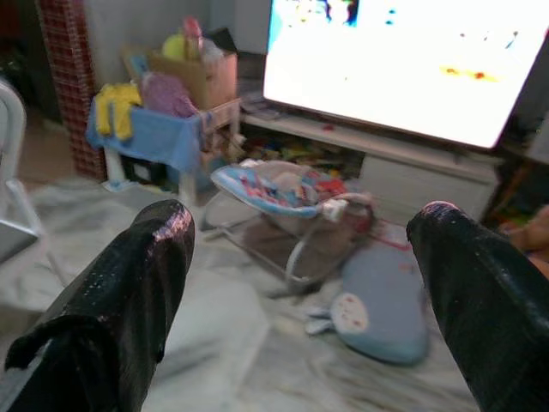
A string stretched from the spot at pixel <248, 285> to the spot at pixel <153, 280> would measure 111.1 centimeters.
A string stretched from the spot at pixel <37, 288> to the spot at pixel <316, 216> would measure 87.5 centimeters.
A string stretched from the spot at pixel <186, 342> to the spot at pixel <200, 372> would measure 9.6 centimeters.
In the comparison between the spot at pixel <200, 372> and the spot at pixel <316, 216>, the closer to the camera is the spot at pixel <200, 372>.
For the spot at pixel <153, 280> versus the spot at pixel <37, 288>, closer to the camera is the spot at pixel <153, 280>.
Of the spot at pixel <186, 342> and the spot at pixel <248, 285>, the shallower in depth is the spot at pixel <186, 342>.
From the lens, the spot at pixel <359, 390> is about 88.4 centimeters away.
